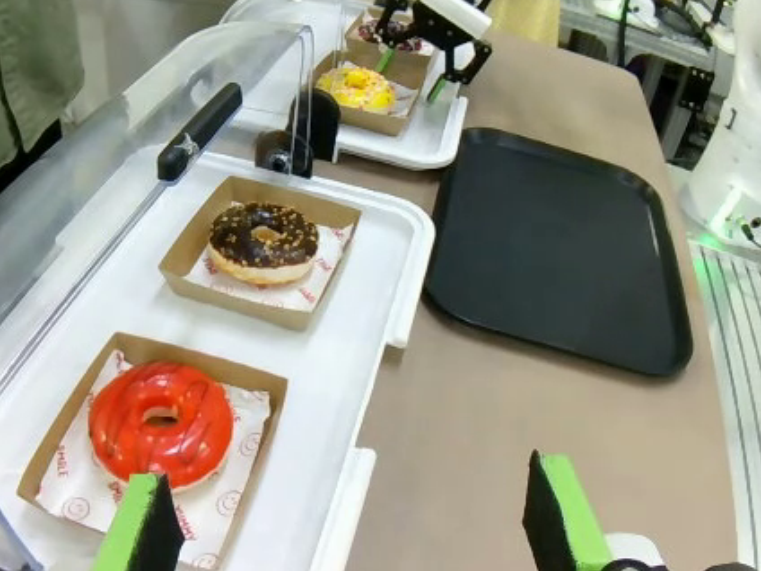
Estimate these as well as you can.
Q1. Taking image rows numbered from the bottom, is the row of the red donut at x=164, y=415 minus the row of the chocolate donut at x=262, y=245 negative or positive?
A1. Negative.

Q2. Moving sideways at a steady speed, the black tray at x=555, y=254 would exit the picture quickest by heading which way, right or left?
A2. Right.

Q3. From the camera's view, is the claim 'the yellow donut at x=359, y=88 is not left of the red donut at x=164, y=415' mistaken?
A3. No.

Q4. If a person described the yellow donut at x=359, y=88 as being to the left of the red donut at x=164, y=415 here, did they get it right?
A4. No.

